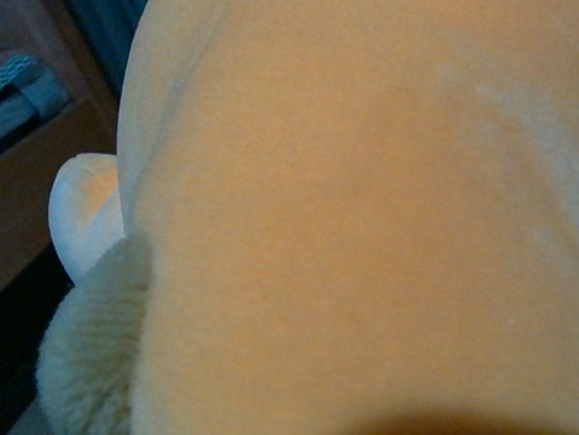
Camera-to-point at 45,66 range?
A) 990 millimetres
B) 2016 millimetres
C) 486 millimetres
A)

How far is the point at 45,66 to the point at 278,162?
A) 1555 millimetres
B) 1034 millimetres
B)

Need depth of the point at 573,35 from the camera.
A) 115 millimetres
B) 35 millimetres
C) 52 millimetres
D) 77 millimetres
D)

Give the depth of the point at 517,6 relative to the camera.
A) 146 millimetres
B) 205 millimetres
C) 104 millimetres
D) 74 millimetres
D)

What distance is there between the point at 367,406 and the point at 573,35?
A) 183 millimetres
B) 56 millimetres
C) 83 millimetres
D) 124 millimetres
B)

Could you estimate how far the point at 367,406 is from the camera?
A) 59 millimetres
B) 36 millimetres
A)

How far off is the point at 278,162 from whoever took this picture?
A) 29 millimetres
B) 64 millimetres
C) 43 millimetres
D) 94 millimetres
B)

